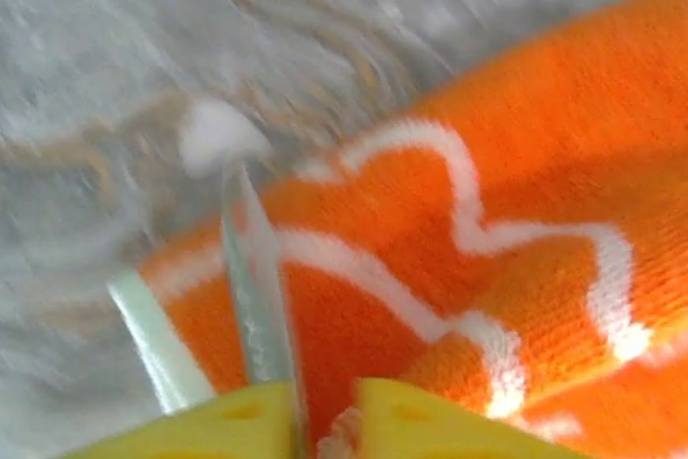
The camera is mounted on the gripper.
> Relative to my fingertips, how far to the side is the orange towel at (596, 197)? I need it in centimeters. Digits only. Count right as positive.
5.7
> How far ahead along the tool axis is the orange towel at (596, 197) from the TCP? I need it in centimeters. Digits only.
5.1
